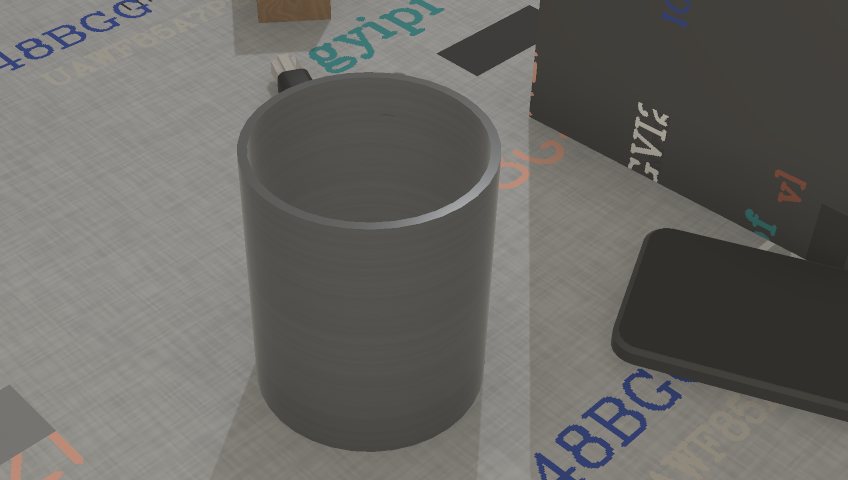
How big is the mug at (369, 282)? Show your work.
Real size ~ 12.1 cm
Endpoints: (369, 72), (369, 451)
Apparent size = 451 - 72 = 379 px
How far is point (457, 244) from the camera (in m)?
0.356
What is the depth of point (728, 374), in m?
0.419
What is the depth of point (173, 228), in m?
0.481
